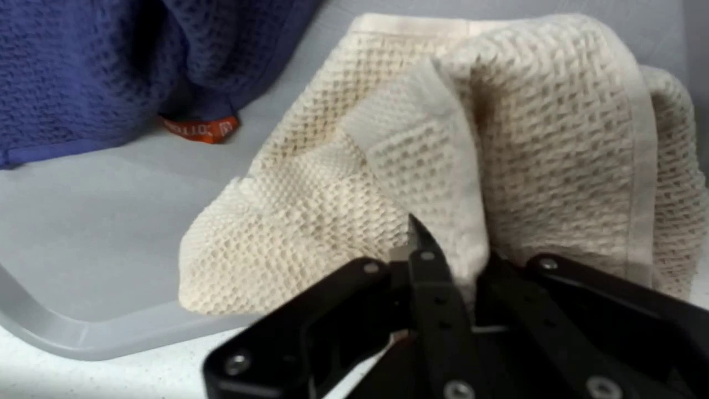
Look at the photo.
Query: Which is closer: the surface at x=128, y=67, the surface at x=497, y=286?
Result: surface at x=497, y=286
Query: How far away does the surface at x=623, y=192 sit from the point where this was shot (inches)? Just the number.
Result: 5.0
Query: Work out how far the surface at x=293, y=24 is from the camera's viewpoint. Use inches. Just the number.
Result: 6.0
